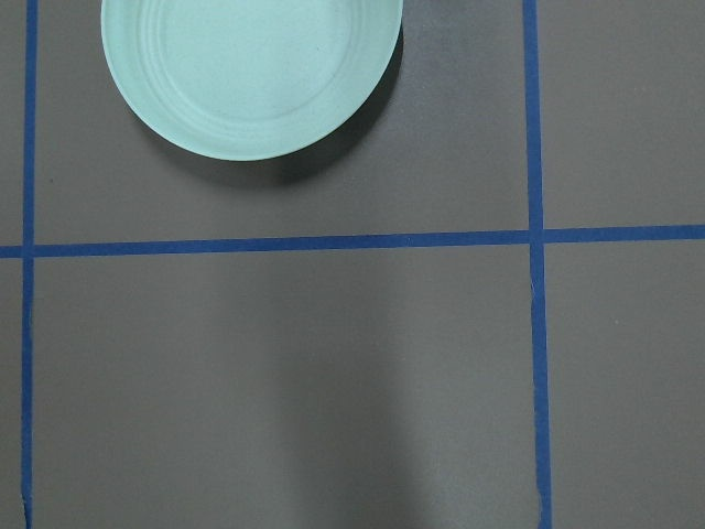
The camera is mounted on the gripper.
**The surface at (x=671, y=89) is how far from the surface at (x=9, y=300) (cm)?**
~54.9 centimetres

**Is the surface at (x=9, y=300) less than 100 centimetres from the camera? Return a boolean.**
True

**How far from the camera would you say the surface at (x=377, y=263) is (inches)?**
Estimated at 15.5 inches.

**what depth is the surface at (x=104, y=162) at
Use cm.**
Estimated at 42.0 centimetres.

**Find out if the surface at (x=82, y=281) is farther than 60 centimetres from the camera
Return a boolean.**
False

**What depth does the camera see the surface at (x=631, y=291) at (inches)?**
The surface at (x=631, y=291) sits about 14.6 inches away.

